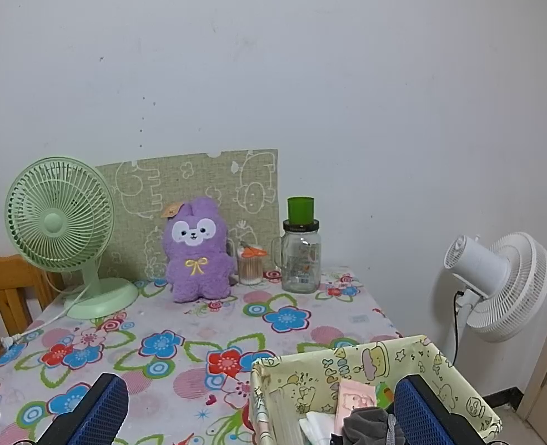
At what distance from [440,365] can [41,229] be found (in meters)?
0.614

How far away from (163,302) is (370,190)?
0.529 m

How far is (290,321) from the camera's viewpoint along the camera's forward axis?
22.13 inches

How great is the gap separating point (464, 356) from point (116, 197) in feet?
3.827

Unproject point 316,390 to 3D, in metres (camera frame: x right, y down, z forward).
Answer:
(0.045, 0.169, 0.318)

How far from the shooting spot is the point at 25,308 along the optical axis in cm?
72.6

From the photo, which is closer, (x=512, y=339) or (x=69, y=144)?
(x=69, y=144)

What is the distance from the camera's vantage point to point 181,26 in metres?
0.658

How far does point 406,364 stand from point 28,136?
886 millimetres

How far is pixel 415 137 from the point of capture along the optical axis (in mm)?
776

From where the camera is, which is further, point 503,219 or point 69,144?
point 503,219

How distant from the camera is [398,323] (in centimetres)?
88.9

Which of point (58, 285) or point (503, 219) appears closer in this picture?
point (58, 285)

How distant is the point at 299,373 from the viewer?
0.312 m

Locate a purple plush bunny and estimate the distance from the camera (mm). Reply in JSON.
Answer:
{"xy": [197, 250], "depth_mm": 655}

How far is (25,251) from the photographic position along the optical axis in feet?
1.669

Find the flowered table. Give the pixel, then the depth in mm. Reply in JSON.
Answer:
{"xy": [174, 402], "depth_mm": 371}

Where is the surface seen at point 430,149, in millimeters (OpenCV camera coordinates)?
(391, -195, 787)

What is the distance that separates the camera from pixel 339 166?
77.4 centimetres
